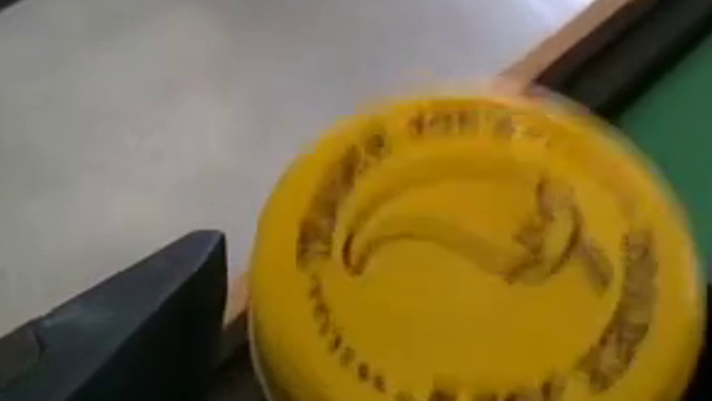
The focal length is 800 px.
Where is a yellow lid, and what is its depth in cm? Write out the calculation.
Pixel: (478, 282)
Opposite edges: (249, 277), (701, 332)
Size in pixels = √((701 − 249)² + (332 − 277)²) = 455 px
Real size ≈ 4.7 cm
Distance from the camera = focal length × real size ÷ size in pixels = 800 × 4.7 ÷ 455 = 8.3 cm
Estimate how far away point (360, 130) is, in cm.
9.5
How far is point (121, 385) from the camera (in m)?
0.071
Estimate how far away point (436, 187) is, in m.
0.088
